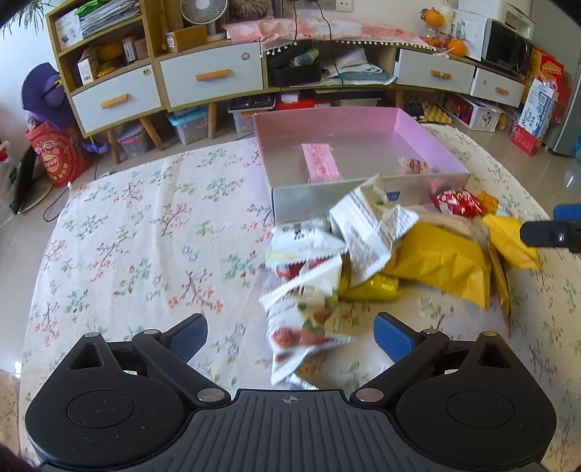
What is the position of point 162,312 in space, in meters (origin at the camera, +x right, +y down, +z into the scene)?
(-0.122, 0.057, 0.230)

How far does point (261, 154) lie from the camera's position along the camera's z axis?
29.1cm

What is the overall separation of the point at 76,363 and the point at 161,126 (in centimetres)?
117.6

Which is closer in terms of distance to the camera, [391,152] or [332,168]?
[332,168]

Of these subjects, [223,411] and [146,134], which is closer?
[223,411]

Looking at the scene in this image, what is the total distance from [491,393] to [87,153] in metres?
1.438

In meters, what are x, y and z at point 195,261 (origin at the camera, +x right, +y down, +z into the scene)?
(-0.098, 0.011, 0.266)

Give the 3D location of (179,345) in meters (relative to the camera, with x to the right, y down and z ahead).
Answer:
(-0.048, 0.040, 0.103)

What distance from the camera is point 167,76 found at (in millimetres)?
755

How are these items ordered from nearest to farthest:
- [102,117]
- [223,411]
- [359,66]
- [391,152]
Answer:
1. [223,411]
2. [391,152]
3. [102,117]
4. [359,66]

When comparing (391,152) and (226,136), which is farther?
(226,136)

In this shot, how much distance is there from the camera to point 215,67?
30.92 inches

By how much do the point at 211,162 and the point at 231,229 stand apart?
14.6cm

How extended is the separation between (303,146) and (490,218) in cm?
24.2

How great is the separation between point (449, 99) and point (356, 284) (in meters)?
1.663

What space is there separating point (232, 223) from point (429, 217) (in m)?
0.214

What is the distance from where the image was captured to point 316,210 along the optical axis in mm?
282

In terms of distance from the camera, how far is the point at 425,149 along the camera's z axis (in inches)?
14.20

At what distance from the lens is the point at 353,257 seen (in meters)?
0.205

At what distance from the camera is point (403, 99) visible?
3.635 feet

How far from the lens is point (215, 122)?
1000mm

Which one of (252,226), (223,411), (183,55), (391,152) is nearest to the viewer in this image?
(223,411)

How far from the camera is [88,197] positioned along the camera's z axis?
343 millimetres
